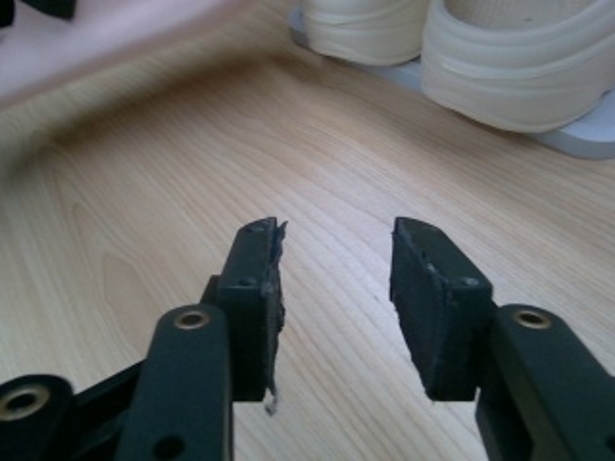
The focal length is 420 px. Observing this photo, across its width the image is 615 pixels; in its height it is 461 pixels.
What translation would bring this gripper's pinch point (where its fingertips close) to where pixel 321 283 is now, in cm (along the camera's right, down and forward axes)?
(-0.1, 1.9, 9.3)

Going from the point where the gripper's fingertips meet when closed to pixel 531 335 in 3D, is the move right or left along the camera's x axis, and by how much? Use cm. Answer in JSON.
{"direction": "right", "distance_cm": 2.8}

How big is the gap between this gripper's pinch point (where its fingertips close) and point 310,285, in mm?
97

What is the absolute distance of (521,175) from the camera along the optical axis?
8.07 inches

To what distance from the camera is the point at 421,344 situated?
84 millimetres

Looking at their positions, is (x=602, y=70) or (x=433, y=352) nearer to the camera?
(x=433, y=352)

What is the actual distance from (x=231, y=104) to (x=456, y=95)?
0.161 meters

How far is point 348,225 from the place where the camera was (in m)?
0.218

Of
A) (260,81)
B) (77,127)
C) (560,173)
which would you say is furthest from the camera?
(77,127)

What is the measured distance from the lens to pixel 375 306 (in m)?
0.192

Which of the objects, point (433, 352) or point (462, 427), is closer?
point (433, 352)

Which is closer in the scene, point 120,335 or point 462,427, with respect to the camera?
point 462,427

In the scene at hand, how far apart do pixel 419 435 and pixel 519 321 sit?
0.113 meters

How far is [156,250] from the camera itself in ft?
0.808

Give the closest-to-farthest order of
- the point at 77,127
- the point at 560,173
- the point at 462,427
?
the point at 462,427, the point at 560,173, the point at 77,127

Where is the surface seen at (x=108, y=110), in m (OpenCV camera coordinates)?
(-0.162, -0.098, 0.337)

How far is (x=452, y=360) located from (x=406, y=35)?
0.669 feet

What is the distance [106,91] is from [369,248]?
27.9 centimetres

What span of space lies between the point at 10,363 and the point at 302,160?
0.205 m

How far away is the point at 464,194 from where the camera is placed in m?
0.209

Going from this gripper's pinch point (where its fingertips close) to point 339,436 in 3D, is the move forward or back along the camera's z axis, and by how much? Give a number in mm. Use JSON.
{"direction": "forward", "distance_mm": 56}

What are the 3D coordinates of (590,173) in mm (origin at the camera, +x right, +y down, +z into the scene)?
(133, -27, 195)

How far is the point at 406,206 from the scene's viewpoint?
21.4 cm

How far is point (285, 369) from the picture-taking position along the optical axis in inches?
7.43

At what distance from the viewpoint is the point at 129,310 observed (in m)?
0.230

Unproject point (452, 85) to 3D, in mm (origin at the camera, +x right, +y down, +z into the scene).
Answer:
(67, -67, 191)

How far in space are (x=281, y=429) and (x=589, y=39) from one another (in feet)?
0.657
